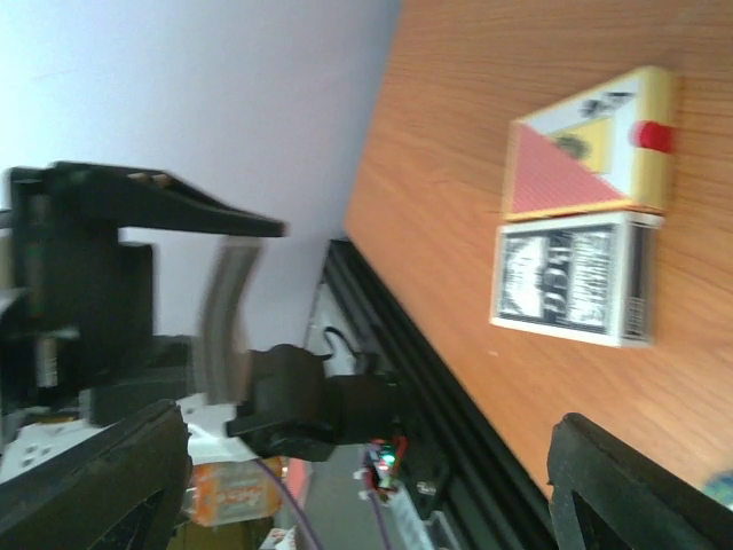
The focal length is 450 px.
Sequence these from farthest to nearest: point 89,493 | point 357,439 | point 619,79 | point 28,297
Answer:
point 357,439, point 619,79, point 28,297, point 89,493

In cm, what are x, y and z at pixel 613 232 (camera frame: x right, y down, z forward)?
(11.7, -2.0, 21.3)

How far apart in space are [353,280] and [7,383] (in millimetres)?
413

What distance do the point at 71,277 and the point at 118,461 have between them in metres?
0.139

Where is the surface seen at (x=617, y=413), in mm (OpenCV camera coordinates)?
(125, 69, 223)

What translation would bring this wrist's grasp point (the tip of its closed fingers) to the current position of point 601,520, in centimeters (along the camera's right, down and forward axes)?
(3.9, 0.8, -1.9)

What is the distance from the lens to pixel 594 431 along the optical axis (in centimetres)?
8.0

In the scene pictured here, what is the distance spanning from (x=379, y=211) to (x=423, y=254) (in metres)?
0.116

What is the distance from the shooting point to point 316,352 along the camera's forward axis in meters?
0.667

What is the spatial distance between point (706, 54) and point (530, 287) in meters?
0.135

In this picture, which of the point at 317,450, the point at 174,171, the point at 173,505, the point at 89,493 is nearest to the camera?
the point at 89,493

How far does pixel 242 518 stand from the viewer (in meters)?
0.731

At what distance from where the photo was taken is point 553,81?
0.926 ft

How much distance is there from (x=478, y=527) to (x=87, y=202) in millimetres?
313

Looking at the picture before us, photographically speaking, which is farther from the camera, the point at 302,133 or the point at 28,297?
the point at 302,133

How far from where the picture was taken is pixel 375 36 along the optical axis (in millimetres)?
555

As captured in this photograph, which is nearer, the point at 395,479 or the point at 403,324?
the point at 395,479

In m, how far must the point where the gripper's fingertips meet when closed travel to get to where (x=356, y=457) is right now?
0.441

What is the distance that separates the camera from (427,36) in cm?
44.1

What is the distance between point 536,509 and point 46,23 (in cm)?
61.6

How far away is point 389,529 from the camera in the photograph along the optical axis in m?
0.421

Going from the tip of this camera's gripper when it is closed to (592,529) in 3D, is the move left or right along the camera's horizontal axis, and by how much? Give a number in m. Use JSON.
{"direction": "right", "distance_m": 0.039}

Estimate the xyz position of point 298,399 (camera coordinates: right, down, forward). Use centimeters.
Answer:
(-5.4, 9.8, 35.2)

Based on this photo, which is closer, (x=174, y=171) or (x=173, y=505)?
(x=173, y=505)

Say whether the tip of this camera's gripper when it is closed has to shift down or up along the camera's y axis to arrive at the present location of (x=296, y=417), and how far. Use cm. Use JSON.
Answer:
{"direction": "down", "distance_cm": 7.5}

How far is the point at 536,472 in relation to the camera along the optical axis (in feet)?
0.876

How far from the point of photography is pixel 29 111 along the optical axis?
0.483m
